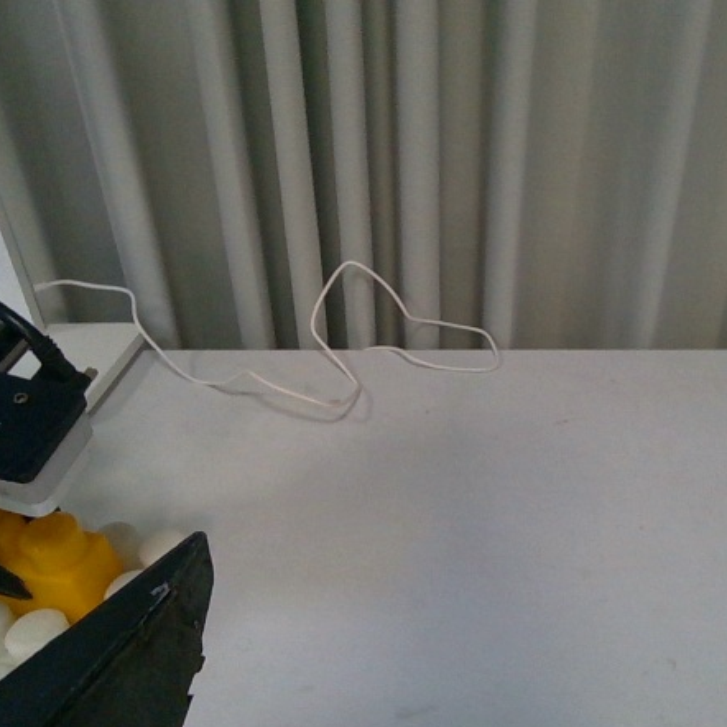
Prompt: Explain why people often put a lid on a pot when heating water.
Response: A lid traps heat and steam, so the water boils faster and uses less energy.

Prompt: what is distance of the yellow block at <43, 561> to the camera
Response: about 28.7cm

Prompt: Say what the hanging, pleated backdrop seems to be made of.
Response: Fabric

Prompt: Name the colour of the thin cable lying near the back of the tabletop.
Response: White

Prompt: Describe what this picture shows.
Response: A pale tabletop stands in front of a grey curtain, with a loose white cable at the back and black, white and yellow-orange parts at the left edge.

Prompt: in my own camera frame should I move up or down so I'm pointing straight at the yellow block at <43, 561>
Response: down

